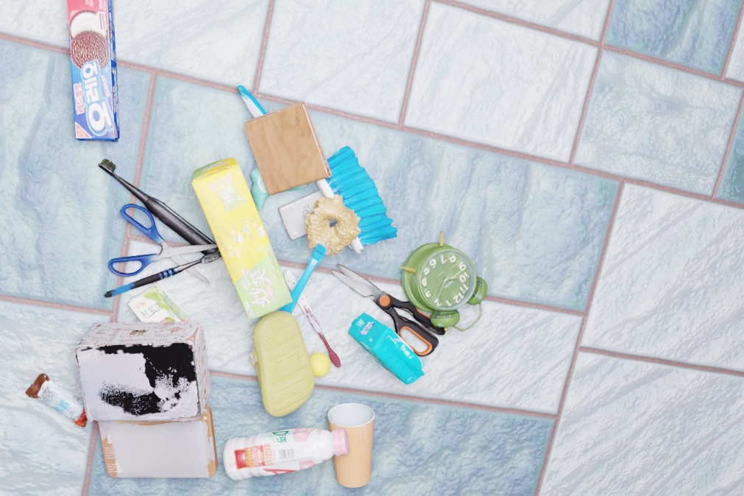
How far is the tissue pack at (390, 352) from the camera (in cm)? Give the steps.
Edge pixels: (355, 318), (420, 377)
True size across the view ≈ 13.8 cm
Size in pixels = √((420 - 355)² + (377 - 318)²) = 88 px
Focal length ≈ 680 px
Distance from the camera = focal length · true size / size in pixels = 680 · 13.8 / 88 = 106.6 cm
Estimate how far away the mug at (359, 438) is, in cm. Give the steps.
Edge pixels: (351, 402), (351, 488)
True size across the view ≈ 14.2 cm
Size in pixels = 488 - 402 = 86 px
Distance from the camera = focal length · true size / size in pixels = 680 · 14.2 / 86 = 112.3 cm
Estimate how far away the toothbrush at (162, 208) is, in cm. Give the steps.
Edge pixels: (99, 163), (203, 243)
True size across the view ≈ 19.7 cm
Size in pixels = √((203 - 99)² + (243 - 163)²) = 131 px
Distance from the camera = focal length · true size / size in pixels = 680 · 19.7 / 131 = 102.3 cm
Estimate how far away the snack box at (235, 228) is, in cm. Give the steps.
Edge pixels: (210, 163), (272, 312)
True size across the view ≈ 23.2 cm
Size in pixels = √((272 - 210)² + (312 - 163)²) = 161 px
Distance from the camera = focal length · true size / size in pixels = 680 · 23.2 / 161 = 98.0 cm
